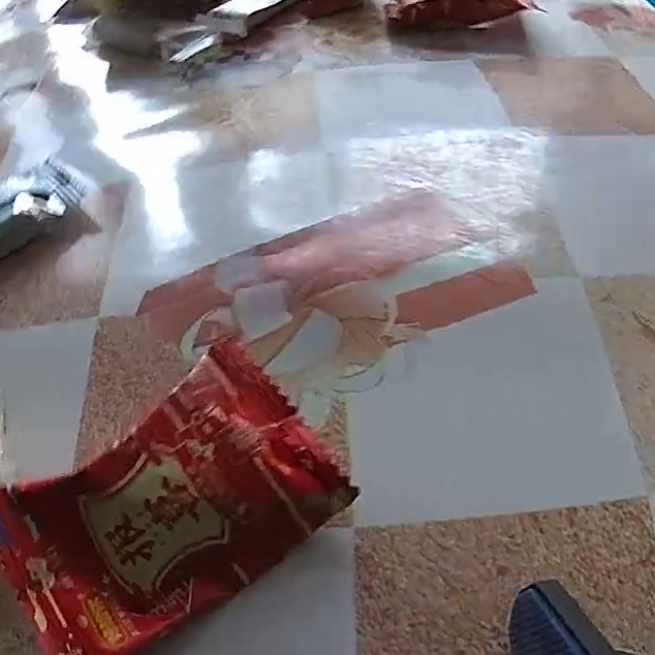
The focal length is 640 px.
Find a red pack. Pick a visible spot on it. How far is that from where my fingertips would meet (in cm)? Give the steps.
Where the fingertips would meet: pixel (246, 576), depth ~ 12.9 cm
Red pack: pixel (167, 510), depth ~ 11.8 cm
Forward = object depth - fingertip depth = 11.8 - 12.9 = -1.1 cm
Right of the fingertips ~ -1.5 cm
Down from the fingertips ~ -1.6 cm
Total distance = sqrt(forward**2 + right**2 + down**2) = sqrt((-1.1)**2 + (-1.5)**2 + (-1.6)**2) = 2.5 cm
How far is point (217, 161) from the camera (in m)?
0.203
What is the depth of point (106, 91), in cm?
25.2
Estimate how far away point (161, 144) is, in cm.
21.7
